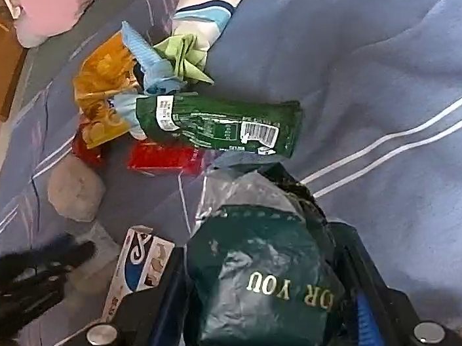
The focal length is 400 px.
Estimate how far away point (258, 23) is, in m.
0.44
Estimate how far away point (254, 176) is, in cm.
12.2
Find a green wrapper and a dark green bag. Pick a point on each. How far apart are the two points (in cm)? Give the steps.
Green wrapper: pixel (202, 122), depth ~ 33.3 cm
Dark green bag: pixel (268, 299), depth ~ 9.5 cm
Difference across the image ~ 8.4 cm
Depth difference = 33.3 - 9.5 = 23.8 cm
Straight-line distance = sqrt(difference across the image**2 + depth difference**2) = sqrt(8.4**2 + 23.8**2) = 25.2 cm
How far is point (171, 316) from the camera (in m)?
0.09
